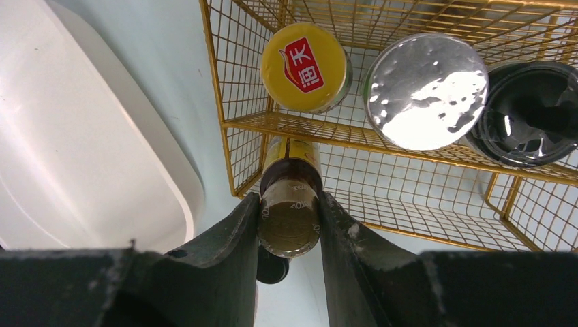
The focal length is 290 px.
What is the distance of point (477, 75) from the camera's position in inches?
5.30

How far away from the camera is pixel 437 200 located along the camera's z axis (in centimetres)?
33.7

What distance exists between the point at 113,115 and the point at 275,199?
35.9cm

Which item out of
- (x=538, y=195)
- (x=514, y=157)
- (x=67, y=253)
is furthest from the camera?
(x=538, y=195)

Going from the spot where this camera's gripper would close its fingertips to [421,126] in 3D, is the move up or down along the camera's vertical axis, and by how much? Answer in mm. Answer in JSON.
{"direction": "up", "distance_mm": 36}

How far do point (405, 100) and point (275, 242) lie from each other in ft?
0.301

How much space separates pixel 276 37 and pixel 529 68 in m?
0.147

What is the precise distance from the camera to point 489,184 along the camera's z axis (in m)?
0.321

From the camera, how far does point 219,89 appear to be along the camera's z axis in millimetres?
179

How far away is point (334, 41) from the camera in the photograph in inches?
4.20

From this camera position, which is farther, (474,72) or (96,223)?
(96,223)

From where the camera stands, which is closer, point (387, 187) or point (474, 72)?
point (474, 72)

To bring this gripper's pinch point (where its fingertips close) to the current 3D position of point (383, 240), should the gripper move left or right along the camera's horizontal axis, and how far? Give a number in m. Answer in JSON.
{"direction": "right", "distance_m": 0.028}

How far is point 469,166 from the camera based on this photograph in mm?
175

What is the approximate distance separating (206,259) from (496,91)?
0.182 meters

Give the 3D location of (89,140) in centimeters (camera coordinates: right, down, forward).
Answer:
(-28.3, -3.4, 40.7)

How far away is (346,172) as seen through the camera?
0.350 m

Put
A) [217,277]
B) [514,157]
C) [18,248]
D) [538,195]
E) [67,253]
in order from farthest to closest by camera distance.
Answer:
1. [18,248]
2. [538,195]
3. [514,157]
4. [217,277]
5. [67,253]

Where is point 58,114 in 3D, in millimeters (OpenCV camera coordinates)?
(-326, -70, 406)

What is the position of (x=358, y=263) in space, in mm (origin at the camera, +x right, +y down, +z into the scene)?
(16, 23, 68)

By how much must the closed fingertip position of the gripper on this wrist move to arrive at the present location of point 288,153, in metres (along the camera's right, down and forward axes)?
(-0.001, -0.023, 0.017)

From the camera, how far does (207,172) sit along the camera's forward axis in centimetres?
38.6

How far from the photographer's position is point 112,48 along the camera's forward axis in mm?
368

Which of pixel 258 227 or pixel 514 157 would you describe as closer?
pixel 258 227

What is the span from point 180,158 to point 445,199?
1.037 feet

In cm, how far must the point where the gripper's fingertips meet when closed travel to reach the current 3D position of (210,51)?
9.2

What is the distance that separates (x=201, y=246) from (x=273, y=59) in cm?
7.2
